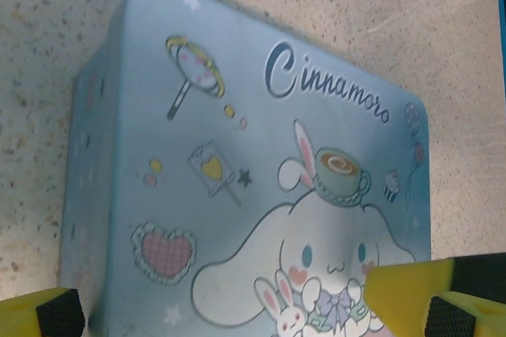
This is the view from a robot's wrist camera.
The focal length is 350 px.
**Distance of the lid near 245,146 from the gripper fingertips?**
50 mm

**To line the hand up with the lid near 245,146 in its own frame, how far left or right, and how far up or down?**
left 2 mm, then up 31 mm

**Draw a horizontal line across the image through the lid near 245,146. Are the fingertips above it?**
no

